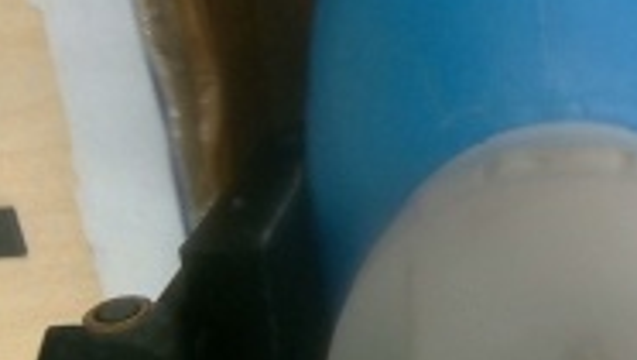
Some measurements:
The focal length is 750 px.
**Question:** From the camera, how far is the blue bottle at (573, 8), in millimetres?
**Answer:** 69

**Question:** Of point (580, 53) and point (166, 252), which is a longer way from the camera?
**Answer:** point (166, 252)

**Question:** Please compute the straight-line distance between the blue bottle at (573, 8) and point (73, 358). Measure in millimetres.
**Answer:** 55

